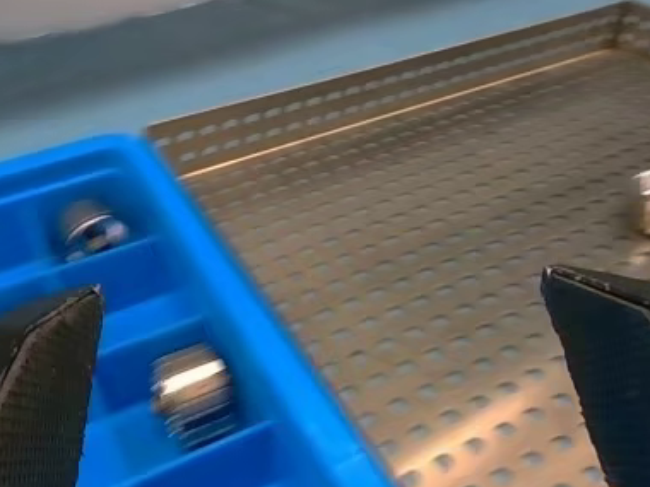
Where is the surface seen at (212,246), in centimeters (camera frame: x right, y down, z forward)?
(-4.6, 0.2, 27.4)

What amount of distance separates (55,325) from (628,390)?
2.82 inches

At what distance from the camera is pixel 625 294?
0.291 ft

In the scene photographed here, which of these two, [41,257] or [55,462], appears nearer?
[55,462]

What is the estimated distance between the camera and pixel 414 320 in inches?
12.53

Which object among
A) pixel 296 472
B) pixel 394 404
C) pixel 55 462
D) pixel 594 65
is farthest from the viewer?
pixel 594 65

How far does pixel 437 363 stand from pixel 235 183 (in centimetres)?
16.8

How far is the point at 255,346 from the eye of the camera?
0.23 metres

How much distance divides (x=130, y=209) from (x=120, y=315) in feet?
0.18

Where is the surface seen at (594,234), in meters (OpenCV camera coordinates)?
(0.141, -0.005, 0.371)

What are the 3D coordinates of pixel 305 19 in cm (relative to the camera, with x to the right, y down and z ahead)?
(-1.8, -20.1, 59.6)

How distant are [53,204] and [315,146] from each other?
17.9cm

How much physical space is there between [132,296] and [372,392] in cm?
11.6

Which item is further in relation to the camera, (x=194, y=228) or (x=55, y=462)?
(x=194, y=228)

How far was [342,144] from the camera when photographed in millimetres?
440

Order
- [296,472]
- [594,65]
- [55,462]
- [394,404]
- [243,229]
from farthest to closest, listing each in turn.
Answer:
[594,65], [243,229], [394,404], [296,472], [55,462]

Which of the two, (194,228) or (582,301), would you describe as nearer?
(582,301)

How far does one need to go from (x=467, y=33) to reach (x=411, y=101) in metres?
0.14

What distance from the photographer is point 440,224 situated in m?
0.38

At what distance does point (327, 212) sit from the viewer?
0.38m

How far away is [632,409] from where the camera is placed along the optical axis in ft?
0.28

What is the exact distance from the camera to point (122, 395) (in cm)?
26.1

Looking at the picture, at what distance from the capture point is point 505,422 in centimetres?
27.4
